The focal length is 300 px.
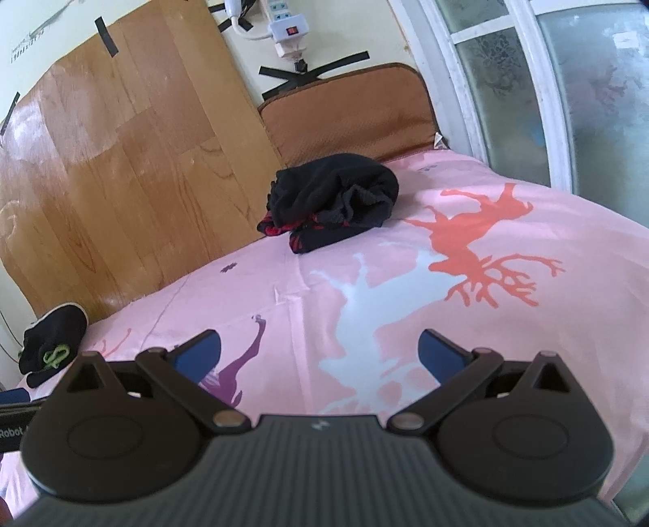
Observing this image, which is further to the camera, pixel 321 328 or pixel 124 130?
pixel 124 130

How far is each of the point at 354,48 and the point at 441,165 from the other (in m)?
0.293

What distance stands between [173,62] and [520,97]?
605 mm

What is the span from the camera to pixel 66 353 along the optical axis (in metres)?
0.398

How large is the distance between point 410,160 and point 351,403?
0.496 meters

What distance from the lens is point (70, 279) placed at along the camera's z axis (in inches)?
19.55

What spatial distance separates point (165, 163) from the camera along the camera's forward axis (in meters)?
0.477

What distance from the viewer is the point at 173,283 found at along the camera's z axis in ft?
1.802

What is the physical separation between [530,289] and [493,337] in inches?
2.15

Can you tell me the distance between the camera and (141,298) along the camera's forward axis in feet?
1.798

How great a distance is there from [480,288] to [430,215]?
0.149m

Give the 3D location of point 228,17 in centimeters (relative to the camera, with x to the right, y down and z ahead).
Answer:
(-17.6, -46.7, 40.6)

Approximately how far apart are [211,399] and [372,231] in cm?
31.9

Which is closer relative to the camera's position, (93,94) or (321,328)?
(321,328)

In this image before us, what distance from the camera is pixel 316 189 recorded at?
1.252 ft

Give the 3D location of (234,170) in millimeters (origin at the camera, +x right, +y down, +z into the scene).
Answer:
(-155, -173, 505)

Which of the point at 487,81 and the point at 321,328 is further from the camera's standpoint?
the point at 487,81

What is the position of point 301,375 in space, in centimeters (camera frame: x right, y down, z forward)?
(-1.5, 7.6, 21.0)

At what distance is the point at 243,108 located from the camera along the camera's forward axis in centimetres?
48.0

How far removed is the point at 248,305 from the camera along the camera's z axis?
0.339m

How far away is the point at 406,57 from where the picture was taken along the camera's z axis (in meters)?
0.510
